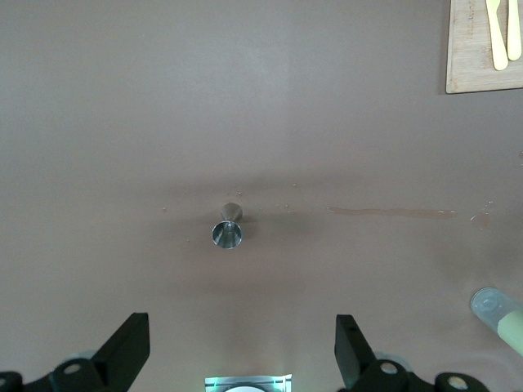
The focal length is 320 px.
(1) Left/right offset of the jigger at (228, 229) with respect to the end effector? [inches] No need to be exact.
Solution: Left 2 inches
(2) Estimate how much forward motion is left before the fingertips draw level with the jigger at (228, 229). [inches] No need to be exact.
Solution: Roughly 14 inches
